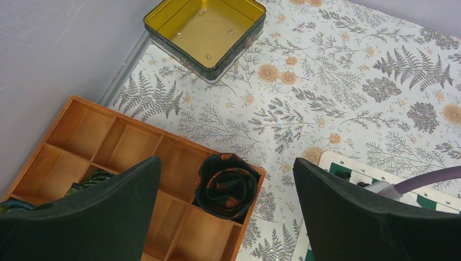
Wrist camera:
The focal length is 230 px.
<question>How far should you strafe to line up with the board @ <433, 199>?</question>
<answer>Right: 342 mm.</answer>
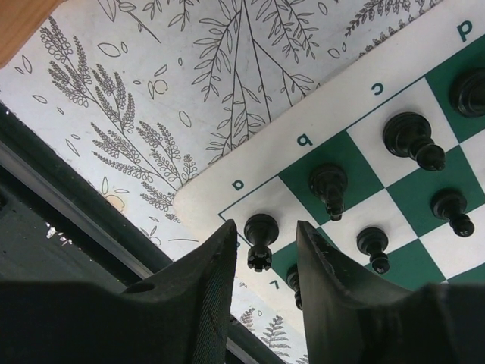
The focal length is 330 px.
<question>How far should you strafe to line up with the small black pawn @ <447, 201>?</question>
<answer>Right: 84 mm.</answer>
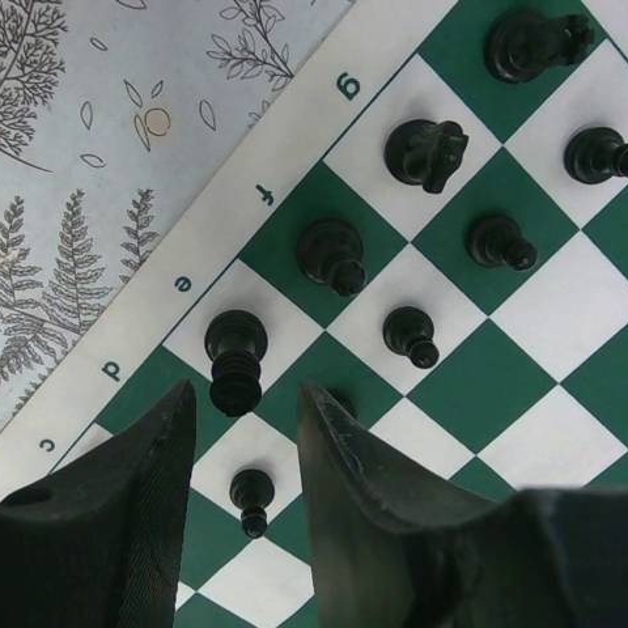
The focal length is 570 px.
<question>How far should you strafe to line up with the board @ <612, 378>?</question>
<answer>Right: 123 mm.</answer>
